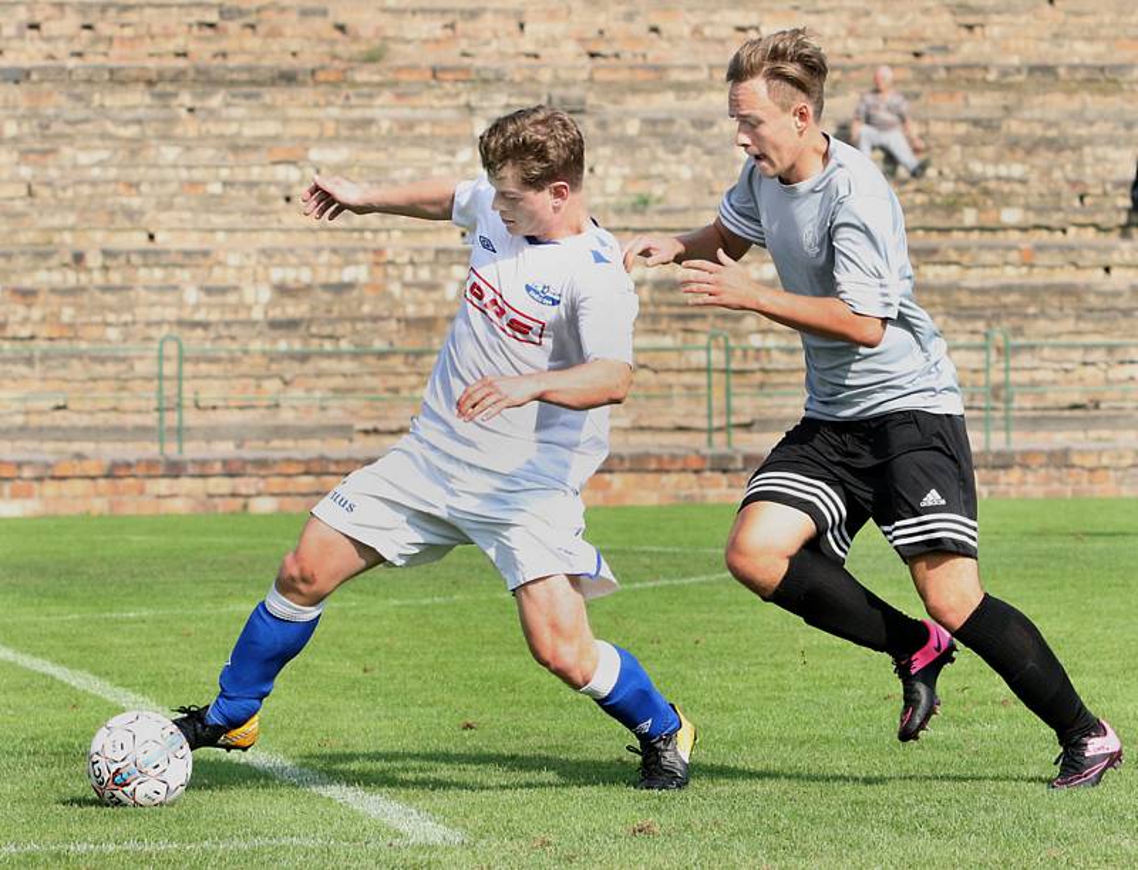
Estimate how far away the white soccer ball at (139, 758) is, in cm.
1336.7
